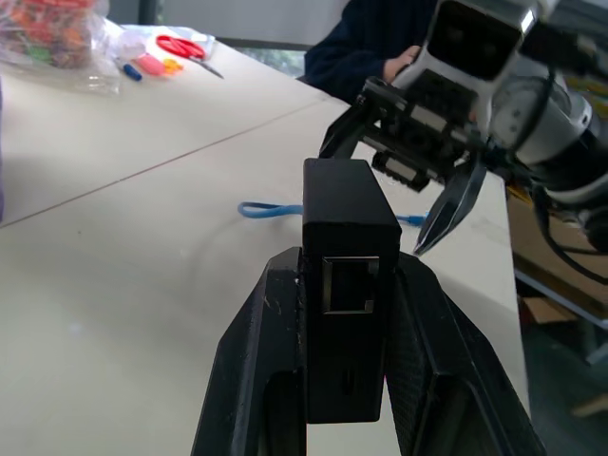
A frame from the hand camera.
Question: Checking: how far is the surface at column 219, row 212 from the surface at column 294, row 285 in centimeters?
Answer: ~27.8 cm.

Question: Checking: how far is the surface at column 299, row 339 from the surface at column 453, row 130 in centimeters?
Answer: ~19.2 cm.

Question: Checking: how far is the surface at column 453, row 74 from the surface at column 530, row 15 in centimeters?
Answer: ~4.1 cm.

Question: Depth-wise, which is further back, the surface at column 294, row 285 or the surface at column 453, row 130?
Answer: The surface at column 453, row 130.

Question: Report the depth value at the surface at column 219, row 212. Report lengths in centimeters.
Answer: ~34.3 cm.

